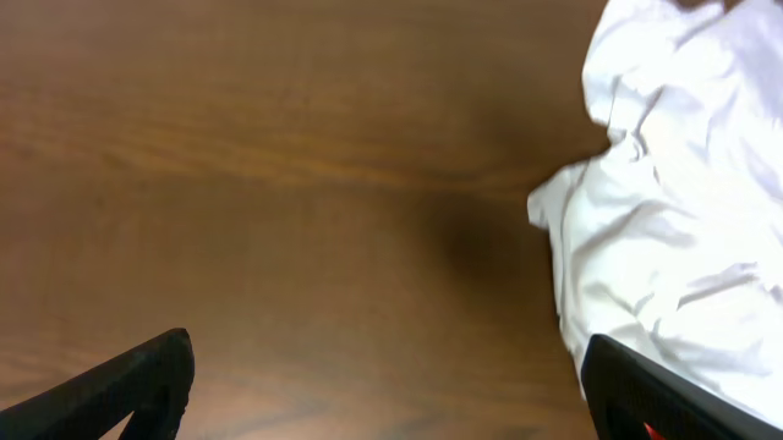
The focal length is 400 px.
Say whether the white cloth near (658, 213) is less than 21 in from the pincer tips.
Yes.

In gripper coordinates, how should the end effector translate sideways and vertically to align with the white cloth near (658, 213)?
Right 8.6 in, down 2.3 in.

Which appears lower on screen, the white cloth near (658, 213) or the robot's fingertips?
The robot's fingertips.

